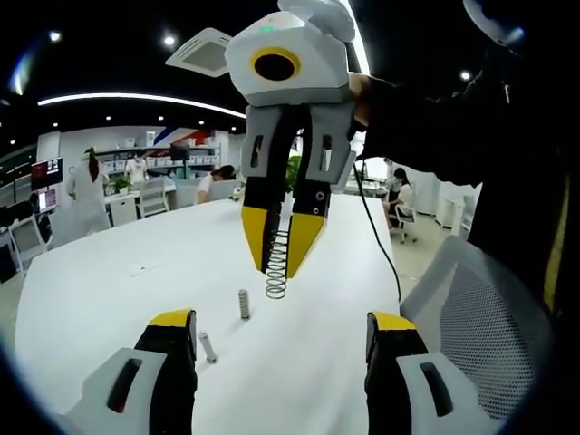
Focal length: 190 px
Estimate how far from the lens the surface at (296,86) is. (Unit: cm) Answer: 10.0
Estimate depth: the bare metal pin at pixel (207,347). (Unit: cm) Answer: 18.5
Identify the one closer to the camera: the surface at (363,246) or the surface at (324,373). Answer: surface at (324,373)
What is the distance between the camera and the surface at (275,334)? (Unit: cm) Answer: 25.7
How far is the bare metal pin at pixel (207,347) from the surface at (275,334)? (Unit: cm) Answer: 11.0
